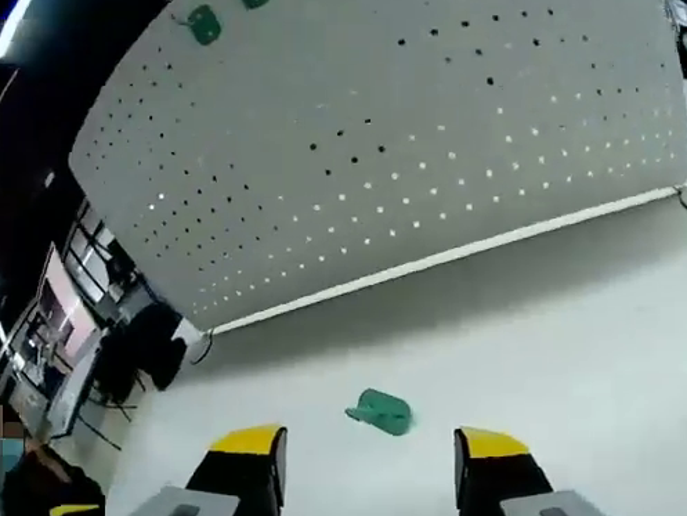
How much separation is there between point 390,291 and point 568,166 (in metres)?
0.215

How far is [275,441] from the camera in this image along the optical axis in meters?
0.083

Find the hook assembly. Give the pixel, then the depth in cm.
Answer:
(382, 411), 17.2 cm

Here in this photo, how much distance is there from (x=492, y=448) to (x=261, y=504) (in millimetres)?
76

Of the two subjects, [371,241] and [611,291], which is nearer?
[611,291]

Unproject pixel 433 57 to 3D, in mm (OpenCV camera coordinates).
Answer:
(62, -153, 174)

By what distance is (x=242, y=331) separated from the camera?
1.251 ft

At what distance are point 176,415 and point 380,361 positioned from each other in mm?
301

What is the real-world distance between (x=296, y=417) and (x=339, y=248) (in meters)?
0.164

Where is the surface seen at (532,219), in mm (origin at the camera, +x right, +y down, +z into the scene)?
(177, -42, 234)

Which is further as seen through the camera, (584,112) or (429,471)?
(584,112)

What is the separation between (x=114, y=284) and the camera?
2431 millimetres

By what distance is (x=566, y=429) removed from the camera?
0.107 m

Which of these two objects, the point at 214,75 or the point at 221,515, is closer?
the point at 221,515

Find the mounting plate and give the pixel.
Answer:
(430, 132)

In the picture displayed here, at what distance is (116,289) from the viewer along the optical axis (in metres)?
2.426

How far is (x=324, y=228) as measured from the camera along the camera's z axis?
281 mm

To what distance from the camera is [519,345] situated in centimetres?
16.9

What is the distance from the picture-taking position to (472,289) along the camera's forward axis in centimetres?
23.4
